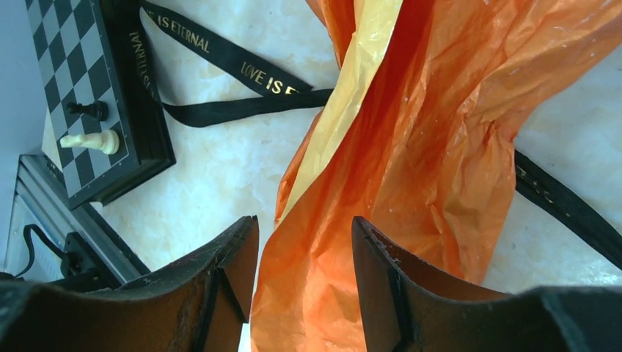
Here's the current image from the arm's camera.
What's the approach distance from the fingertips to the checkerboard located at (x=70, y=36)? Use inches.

10.2

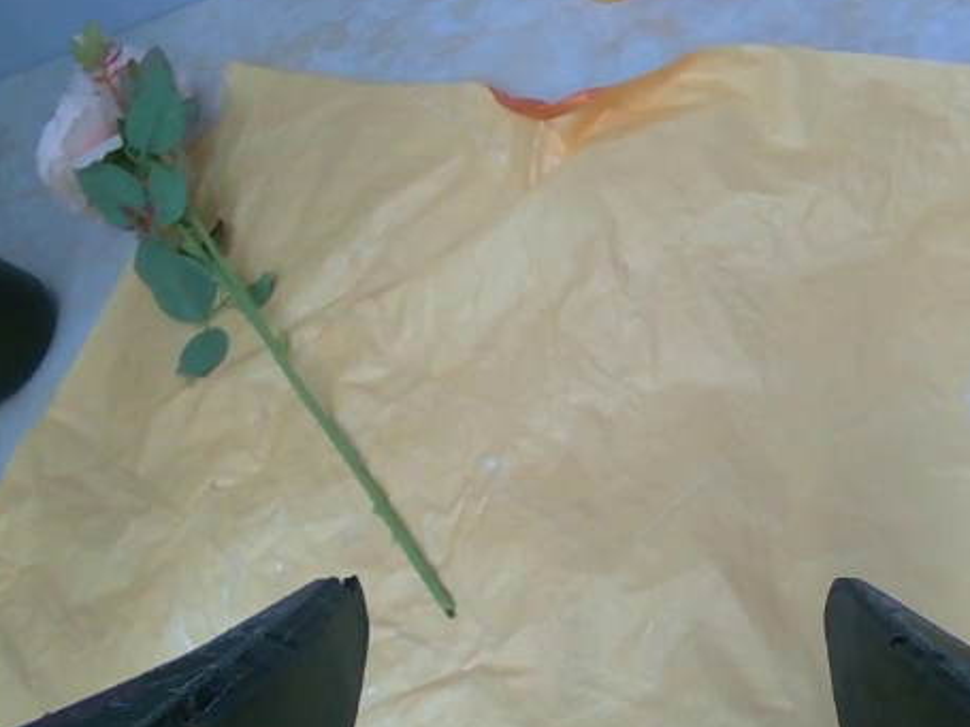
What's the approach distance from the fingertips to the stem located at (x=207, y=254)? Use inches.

13.5

